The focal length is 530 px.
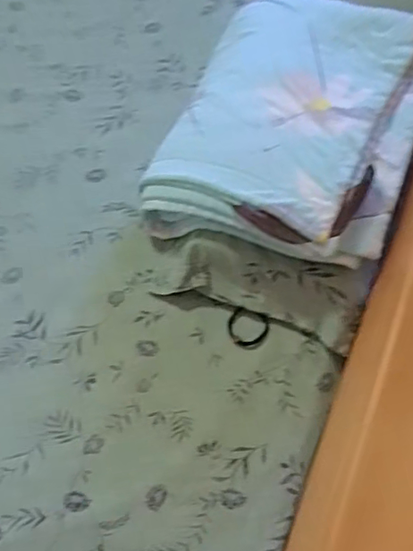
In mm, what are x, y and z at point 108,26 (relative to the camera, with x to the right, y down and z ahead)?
(-221, -556, 1283)

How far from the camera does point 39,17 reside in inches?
49.15

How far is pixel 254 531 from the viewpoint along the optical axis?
790 mm

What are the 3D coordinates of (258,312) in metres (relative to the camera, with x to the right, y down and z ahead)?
(0.094, 0.067, 0.951)

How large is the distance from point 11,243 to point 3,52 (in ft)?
1.49

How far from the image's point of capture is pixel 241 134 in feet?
2.99

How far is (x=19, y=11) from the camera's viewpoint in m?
1.22

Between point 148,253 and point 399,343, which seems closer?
point 399,343

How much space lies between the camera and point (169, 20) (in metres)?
1.30

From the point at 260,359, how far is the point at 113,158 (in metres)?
0.52

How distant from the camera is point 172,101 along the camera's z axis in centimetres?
118.4

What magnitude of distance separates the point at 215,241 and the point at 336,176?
8.67 inches

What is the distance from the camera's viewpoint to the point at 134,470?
2.740 feet

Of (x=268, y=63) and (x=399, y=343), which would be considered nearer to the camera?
(x=399, y=343)

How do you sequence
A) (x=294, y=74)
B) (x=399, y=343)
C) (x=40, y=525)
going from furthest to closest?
(x=294, y=74) > (x=40, y=525) > (x=399, y=343)

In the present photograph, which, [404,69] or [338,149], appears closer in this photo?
[338,149]

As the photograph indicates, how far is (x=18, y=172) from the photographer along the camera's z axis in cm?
108.8

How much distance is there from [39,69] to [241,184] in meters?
0.59

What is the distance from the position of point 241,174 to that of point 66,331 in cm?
41.3

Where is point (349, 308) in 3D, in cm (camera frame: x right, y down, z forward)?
(24.3, 5.6, 90.5)

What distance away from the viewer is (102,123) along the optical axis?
3.841ft

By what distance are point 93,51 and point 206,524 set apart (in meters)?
1.02

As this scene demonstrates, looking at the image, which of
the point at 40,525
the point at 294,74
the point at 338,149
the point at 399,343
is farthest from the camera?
the point at 294,74
